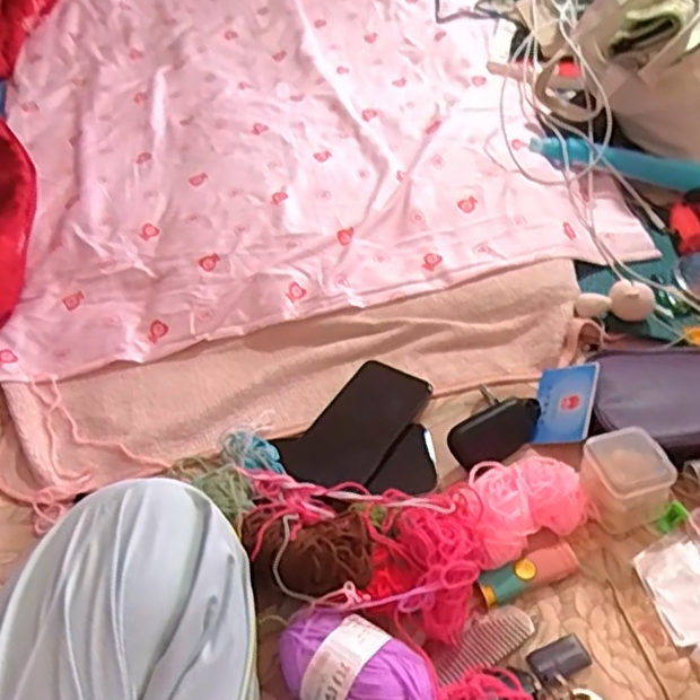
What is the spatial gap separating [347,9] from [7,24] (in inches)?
23.83

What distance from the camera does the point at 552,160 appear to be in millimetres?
891

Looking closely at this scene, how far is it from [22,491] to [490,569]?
0.411 metres

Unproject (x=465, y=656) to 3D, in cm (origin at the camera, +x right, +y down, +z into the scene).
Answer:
(8.4, 22.3, 52.2)

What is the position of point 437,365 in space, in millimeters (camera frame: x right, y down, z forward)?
(88, 15, 722)

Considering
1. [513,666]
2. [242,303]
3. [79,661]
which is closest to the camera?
[79,661]

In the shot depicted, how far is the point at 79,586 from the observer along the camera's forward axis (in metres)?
0.428

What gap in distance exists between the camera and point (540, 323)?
2.387 feet

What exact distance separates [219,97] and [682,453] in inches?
32.94

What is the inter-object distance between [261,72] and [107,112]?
257 mm

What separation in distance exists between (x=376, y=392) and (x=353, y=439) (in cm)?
6.0

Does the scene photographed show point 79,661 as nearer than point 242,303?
Yes

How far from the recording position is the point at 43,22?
130.0cm

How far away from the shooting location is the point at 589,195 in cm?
86.4

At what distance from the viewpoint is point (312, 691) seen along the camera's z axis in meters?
0.479

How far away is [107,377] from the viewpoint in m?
0.724

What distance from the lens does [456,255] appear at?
0.789m

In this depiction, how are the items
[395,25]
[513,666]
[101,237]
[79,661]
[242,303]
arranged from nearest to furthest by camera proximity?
1. [79,661]
2. [513,666]
3. [242,303]
4. [101,237]
5. [395,25]

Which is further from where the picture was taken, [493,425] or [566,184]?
[566,184]

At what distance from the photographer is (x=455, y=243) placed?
804 millimetres

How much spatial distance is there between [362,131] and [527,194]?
26.6cm

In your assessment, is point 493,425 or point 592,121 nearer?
point 493,425

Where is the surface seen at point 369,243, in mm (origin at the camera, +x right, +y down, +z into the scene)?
(22, -120, 810)
